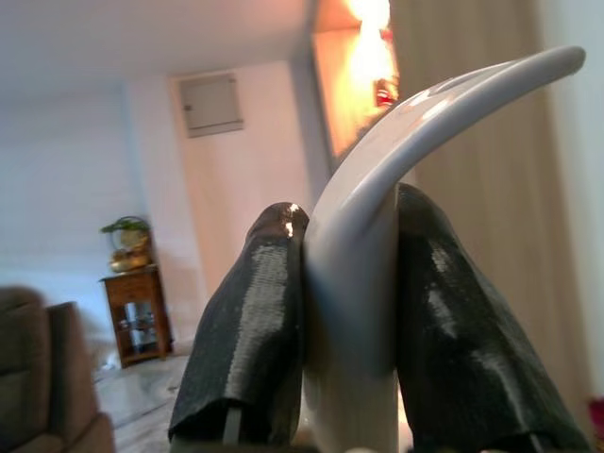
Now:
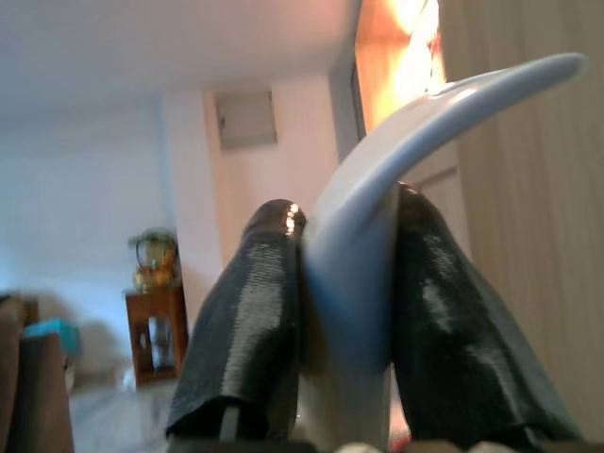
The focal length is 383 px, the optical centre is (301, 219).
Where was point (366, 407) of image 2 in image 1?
on the gripper
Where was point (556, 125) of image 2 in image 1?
hidden
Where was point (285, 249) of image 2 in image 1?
on the gripper
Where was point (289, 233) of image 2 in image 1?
on the gripper
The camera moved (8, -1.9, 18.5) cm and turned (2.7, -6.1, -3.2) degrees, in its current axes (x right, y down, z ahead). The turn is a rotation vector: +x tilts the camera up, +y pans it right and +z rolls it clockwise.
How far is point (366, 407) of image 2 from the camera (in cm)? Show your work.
Match in image 1: it moves with the camera, so can't triangulate
Estimated depth ≈ 8.1 cm
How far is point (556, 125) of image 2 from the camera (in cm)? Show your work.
Match in image 1: hidden, so can't triangulate
Estimated depth ≈ 86.8 cm
